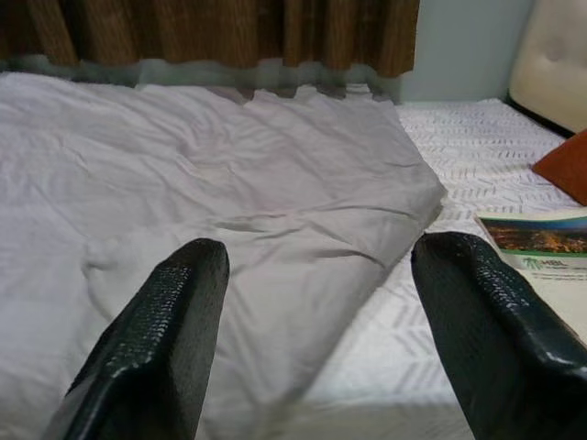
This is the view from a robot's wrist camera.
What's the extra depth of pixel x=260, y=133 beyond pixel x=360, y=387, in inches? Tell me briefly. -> About 19 inches.
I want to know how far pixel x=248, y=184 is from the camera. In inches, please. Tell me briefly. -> 27 inches, roughly.
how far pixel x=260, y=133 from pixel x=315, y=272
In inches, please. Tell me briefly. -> Around 21 inches, point to point.
